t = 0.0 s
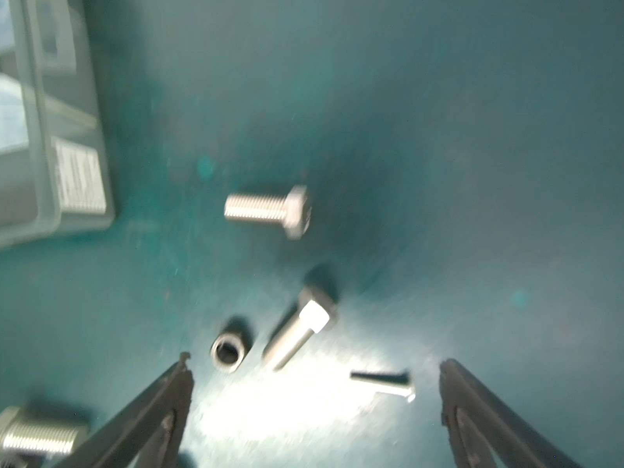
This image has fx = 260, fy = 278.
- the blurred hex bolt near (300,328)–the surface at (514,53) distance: 206 mm
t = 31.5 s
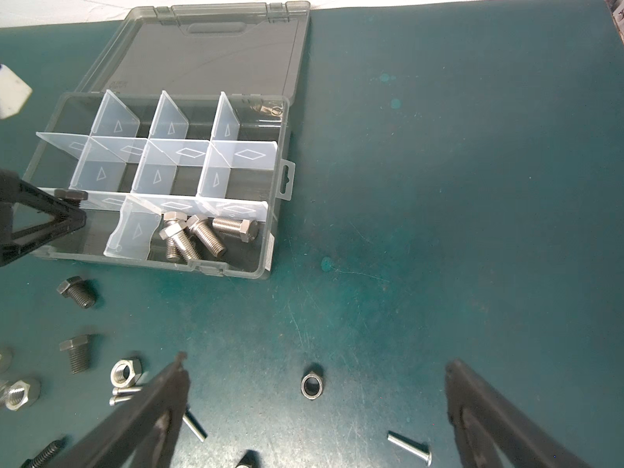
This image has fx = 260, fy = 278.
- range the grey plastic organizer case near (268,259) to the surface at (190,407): 158 mm
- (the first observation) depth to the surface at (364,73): 166 mm
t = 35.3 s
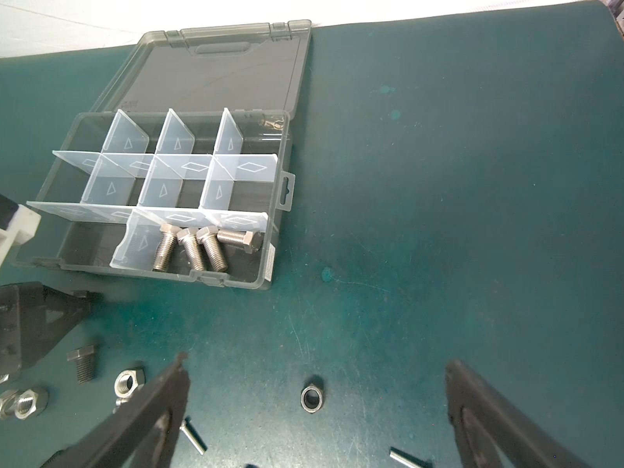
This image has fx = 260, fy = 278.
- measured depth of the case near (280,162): 293 mm
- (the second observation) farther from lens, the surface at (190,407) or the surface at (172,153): the surface at (172,153)
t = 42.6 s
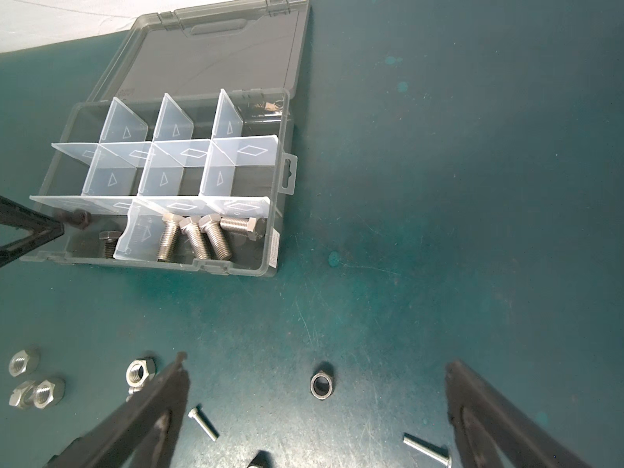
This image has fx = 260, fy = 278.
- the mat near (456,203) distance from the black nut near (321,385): 221 mm
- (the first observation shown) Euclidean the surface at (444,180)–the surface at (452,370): 110 mm
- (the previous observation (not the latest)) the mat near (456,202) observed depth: 302 mm
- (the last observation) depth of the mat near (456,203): 277 mm
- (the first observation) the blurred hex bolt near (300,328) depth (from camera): 162 mm
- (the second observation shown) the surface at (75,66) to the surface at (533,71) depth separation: 92 mm
